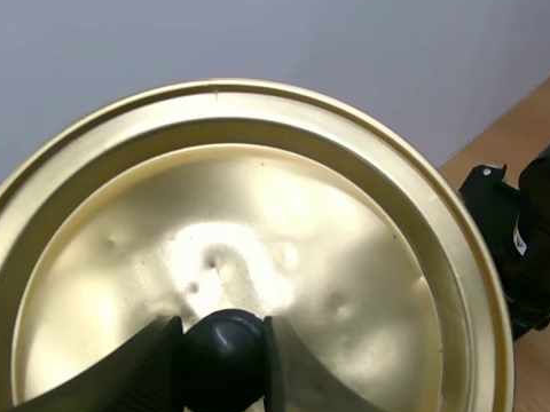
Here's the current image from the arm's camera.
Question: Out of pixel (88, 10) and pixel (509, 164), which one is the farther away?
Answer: Pixel (509, 164)

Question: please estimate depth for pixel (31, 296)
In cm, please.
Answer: About 14.3 cm

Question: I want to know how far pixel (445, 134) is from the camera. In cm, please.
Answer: About 63.4 cm

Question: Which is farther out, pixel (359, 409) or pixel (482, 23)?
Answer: Pixel (482, 23)

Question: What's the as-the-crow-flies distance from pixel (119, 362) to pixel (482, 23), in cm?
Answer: About 60.9 cm

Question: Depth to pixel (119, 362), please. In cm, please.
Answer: About 9.1 cm

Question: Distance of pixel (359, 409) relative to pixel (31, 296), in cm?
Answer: About 11.9 cm

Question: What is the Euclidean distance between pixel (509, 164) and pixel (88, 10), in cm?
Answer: About 56.2 cm

